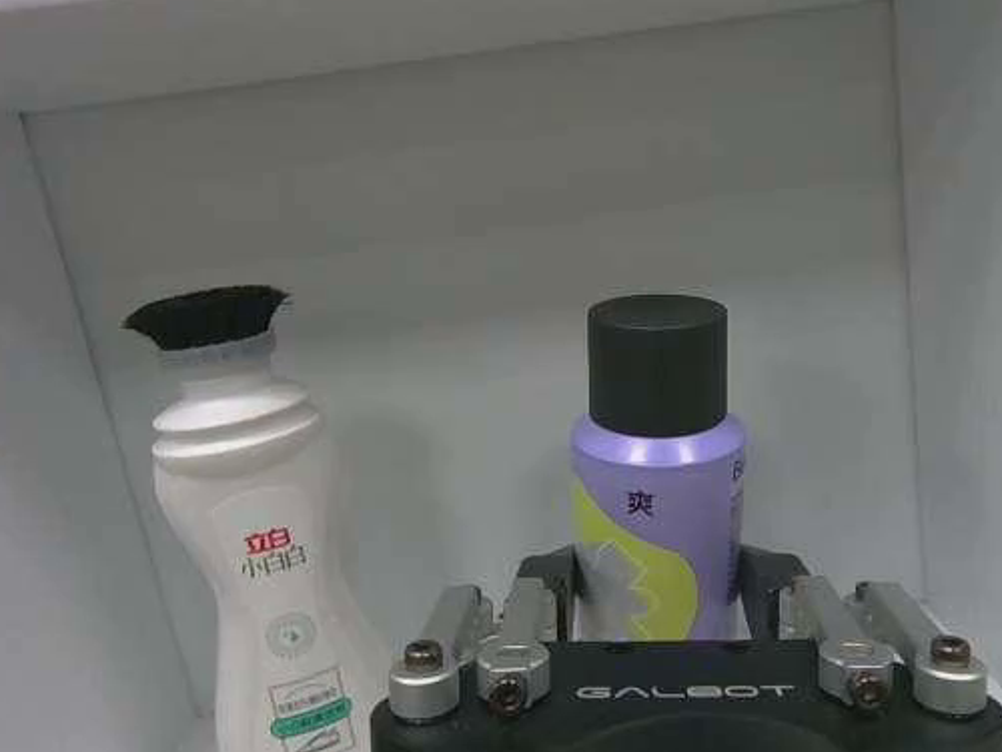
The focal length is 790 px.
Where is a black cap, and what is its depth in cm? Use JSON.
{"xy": [217, 315], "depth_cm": 18.6}
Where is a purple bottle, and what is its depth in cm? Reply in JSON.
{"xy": [658, 446], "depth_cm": 19.0}
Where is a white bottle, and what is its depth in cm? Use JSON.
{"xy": [243, 452], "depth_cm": 18.7}
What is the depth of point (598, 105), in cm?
24.7
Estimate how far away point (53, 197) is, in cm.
23.9
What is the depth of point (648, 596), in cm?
20.0
